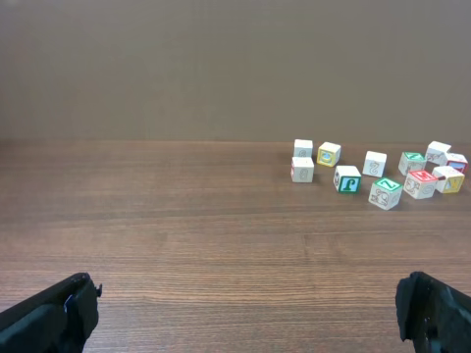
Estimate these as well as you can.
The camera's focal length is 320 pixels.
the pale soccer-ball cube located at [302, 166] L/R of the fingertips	right
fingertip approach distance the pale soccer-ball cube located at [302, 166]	365 mm
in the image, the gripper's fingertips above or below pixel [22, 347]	above
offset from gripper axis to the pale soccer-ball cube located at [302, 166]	76 mm right and 122 mm down
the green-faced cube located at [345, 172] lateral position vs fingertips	136 mm right
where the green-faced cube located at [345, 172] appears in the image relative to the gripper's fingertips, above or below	above
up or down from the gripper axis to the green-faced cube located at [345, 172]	down
